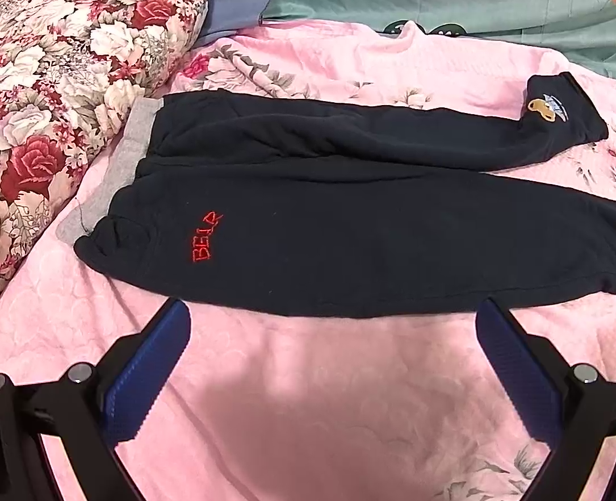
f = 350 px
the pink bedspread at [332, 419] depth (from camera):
19.7 centimetres
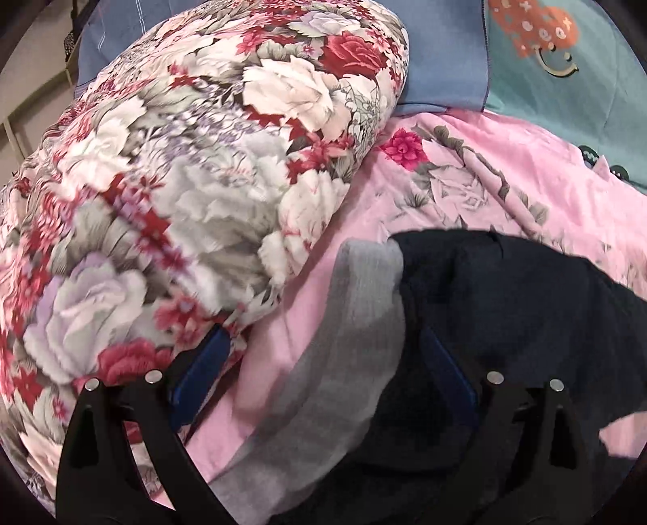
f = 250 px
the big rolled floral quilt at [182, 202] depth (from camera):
9.5 centimetres
